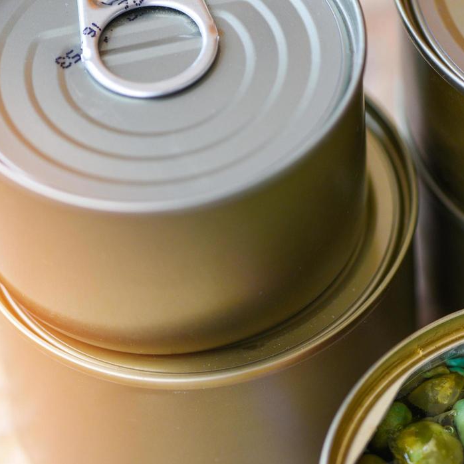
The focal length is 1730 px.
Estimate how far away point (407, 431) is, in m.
0.265
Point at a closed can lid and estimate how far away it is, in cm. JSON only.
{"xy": [302, 326], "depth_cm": 28.3}
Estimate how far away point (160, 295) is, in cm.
26.4
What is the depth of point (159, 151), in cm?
26.1
